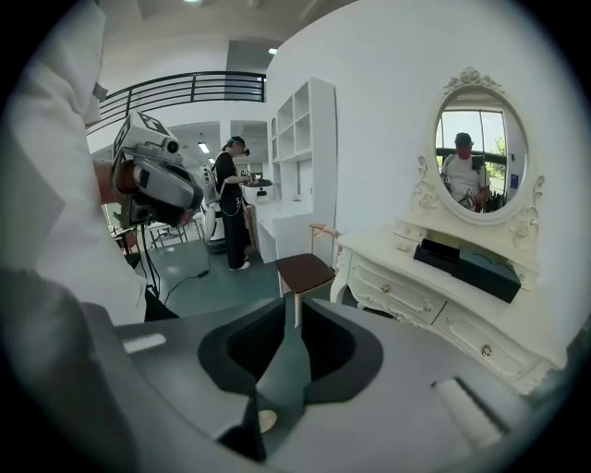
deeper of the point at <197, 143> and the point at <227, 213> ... the point at <197, 143>
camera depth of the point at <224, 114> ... 2.23 m
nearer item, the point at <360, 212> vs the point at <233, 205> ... the point at <360, 212>
